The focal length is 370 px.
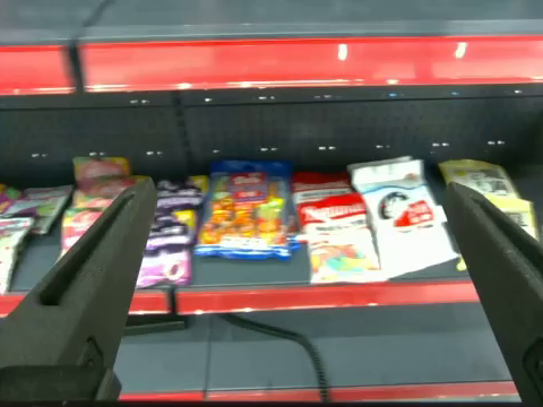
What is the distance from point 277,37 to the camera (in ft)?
1.052

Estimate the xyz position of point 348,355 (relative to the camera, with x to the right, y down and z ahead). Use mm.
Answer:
(199, 391, 940)

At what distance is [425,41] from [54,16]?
352mm

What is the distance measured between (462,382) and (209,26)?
983mm

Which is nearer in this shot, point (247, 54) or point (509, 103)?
point (247, 54)

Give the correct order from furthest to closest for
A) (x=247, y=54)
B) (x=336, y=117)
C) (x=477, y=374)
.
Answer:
1. (x=477, y=374)
2. (x=336, y=117)
3. (x=247, y=54)

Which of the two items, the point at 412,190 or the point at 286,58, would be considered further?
the point at 412,190

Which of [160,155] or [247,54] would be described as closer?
[247,54]

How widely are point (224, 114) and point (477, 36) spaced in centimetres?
48.8

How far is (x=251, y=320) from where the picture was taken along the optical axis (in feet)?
3.229

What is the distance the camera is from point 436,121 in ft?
2.469

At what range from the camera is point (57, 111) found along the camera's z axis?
711 millimetres

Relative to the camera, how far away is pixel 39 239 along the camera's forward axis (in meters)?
0.694

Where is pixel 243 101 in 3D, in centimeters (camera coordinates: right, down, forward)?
(-5.3, -19.5, 71.3)

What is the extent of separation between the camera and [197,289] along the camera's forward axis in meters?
0.617

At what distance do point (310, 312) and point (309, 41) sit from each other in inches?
32.06

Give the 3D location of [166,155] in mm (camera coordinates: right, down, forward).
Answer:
(-220, -100, 785)

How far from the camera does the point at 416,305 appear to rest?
1020 mm

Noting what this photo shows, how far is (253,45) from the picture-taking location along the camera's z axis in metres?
0.320

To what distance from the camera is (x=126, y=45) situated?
32.1 centimetres

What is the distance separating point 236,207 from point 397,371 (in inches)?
23.77

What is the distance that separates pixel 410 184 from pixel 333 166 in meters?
0.174

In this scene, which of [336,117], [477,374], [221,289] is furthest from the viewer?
[477,374]
